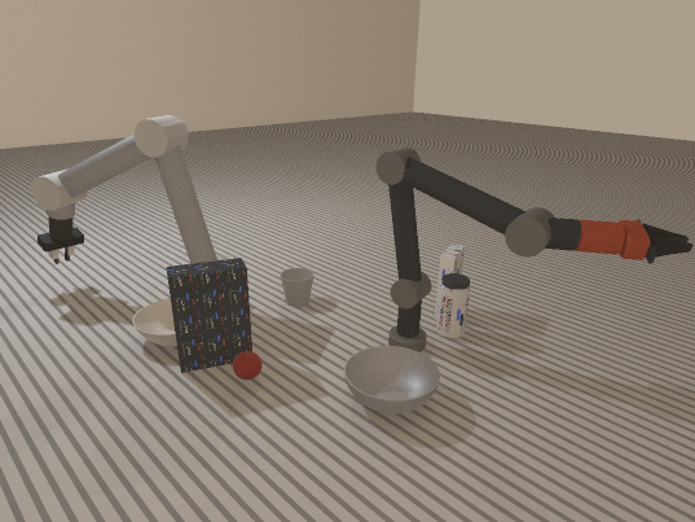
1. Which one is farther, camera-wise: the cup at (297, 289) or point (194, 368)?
the cup at (297, 289)
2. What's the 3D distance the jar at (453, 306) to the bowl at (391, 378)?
25cm
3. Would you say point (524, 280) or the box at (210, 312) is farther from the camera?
point (524, 280)
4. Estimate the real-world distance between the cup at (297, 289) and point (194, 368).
35cm
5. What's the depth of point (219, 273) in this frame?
100cm
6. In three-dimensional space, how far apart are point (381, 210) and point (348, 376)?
133cm
